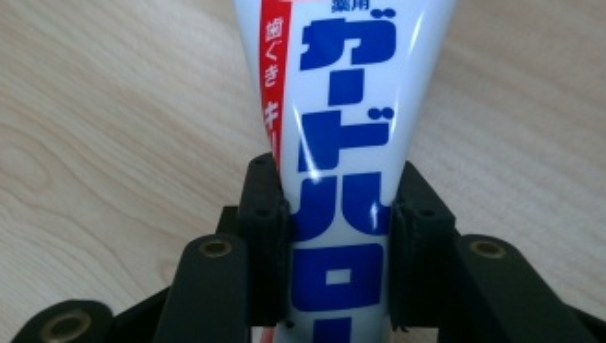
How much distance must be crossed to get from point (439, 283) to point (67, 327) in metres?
0.06

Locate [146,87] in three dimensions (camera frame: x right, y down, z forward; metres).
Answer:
(-0.057, -0.031, 0.144)

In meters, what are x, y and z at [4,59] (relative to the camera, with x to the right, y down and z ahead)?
(-0.116, -0.043, 0.150)

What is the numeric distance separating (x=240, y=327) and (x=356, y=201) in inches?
1.45

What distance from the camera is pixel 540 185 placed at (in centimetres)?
13.0

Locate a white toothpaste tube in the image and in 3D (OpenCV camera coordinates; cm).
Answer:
(345,122), at (0.8, -1.0, 7.9)

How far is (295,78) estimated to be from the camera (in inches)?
3.08

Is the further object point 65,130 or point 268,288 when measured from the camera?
point 65,130

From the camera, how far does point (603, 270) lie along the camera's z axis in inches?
5.00

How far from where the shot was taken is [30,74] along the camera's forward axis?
0.487ft

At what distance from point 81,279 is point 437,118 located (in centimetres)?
13.6

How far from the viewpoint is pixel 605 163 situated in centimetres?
12.9

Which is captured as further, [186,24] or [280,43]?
[186,24]

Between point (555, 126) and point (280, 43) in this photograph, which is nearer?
point (280, 43)

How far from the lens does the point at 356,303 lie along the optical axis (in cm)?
8.3

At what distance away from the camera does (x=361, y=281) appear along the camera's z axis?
83 millimetres

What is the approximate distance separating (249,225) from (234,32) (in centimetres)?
9.2

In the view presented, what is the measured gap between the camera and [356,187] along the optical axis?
0.264 ft
